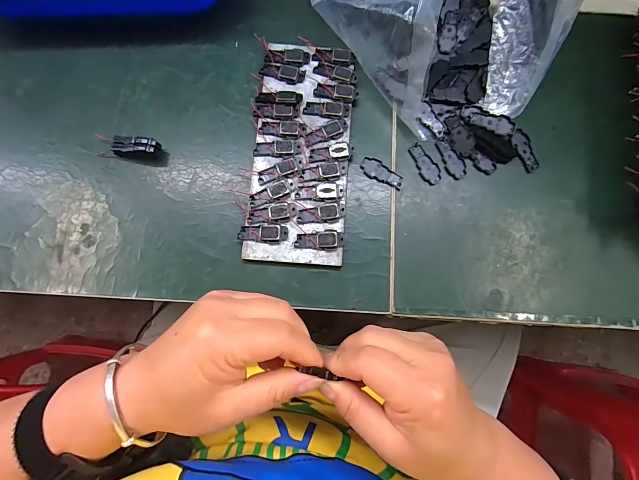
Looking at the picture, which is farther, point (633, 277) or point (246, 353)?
point (633, 277)

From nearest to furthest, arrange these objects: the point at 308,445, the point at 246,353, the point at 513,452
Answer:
the point at 246,353 → the point at 513,452 → the point at 308,445

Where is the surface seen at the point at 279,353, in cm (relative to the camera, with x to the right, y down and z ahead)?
(-2.2, 6.2, 18.4)

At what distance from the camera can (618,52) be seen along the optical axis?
12.33 inches

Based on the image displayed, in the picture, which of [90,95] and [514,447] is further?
[90,95]

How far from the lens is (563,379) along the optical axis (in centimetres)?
84.4

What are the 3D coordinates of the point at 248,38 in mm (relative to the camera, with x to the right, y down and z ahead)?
(-66, -189, 315)

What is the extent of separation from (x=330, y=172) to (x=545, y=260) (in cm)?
19.0

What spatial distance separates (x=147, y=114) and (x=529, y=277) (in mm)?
348

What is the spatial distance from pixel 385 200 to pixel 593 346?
1.098 metres

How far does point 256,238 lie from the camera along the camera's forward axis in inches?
10.52

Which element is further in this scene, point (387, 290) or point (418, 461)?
point (387, 290)

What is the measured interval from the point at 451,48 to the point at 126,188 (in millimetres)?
316

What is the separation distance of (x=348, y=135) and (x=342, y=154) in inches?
0.81

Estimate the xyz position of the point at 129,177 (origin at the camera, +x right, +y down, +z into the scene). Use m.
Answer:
(-0.158, -0.052, 0.279)

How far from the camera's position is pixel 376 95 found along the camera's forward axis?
30.1 centimetres

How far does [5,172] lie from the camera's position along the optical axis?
10.99 inches

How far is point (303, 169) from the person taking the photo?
0.915ft

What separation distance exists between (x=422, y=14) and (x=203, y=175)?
0.204 meters

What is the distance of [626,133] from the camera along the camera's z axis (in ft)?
0.978

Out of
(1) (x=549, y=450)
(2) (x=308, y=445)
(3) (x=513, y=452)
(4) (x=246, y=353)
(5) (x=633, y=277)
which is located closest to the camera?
(4) (x=246, y=353)

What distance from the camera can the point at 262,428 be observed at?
258 millimetres

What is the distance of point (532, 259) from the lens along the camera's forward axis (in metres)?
0.275
